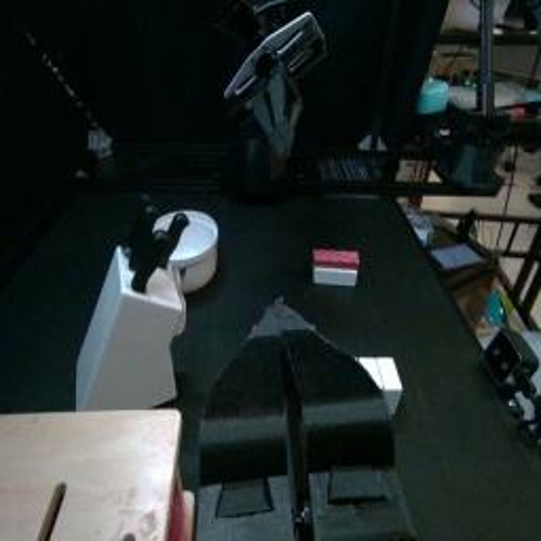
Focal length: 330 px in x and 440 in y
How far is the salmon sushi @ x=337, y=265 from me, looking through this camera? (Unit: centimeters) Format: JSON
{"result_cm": 52.6}

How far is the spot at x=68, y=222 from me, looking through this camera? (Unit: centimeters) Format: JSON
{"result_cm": 61.3}

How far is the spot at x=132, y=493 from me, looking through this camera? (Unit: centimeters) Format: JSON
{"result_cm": 21.1}

